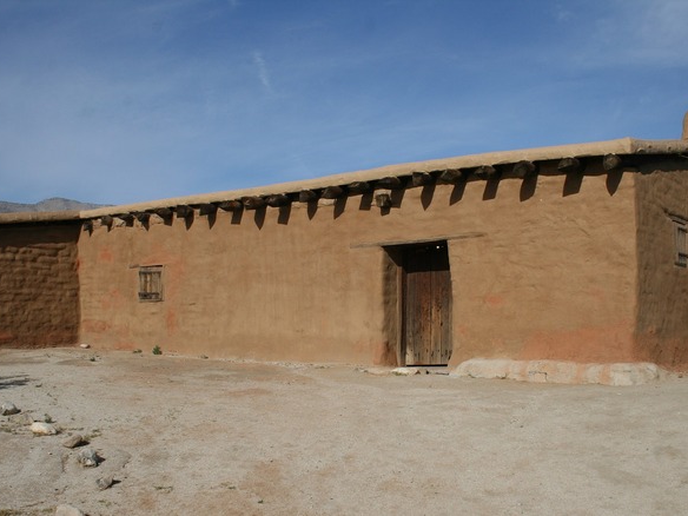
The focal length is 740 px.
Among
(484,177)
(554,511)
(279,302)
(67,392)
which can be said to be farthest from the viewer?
(279,302)

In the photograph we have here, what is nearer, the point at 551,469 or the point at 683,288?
the point at 551,469

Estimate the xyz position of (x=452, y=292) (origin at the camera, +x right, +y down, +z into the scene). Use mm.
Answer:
(1626, 518, 11018)

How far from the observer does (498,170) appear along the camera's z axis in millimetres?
10586

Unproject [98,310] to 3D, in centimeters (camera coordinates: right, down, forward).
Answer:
(-529, 113, 1616)

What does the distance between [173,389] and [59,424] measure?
2333 millimetres

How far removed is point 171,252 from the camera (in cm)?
1497

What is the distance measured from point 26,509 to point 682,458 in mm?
5005

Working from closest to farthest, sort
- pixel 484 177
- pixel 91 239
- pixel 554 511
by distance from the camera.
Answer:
pixel 554 511 → pixel 484 177 → pixel 91 239

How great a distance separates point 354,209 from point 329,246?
0.80 m

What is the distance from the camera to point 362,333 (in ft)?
39.1

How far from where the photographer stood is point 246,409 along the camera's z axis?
817 cm

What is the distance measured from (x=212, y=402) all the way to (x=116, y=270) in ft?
26.8

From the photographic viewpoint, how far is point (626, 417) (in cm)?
719

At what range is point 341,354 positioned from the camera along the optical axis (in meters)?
12.2

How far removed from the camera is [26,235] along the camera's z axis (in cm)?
1557

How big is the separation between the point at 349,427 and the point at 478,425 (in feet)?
4.17

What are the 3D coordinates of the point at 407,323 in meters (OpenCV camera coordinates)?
(1.03, 1.07, 12.08)

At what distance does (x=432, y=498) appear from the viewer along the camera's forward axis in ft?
17.8

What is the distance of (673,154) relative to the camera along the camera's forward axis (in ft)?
34.6

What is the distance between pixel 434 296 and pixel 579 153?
3.34 metres

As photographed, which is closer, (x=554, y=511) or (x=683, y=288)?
(x=554, y=511)
